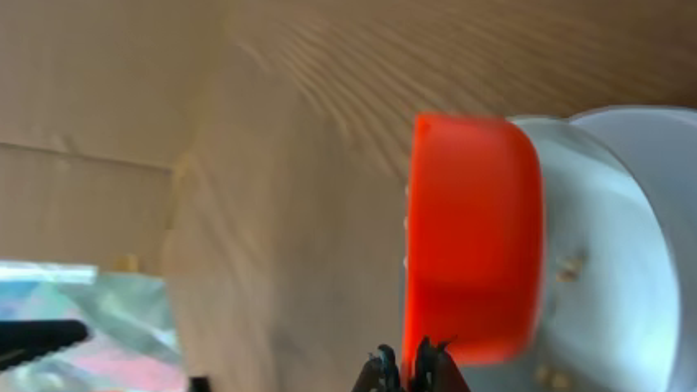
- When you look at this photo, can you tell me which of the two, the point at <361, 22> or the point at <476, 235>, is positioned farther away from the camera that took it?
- the point at <361, 22>
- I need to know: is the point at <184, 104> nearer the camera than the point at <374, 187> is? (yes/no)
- no
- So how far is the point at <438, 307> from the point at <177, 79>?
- 83.5cm
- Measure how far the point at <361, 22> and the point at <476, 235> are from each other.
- 38.2cm
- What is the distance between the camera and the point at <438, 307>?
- 10.8cm
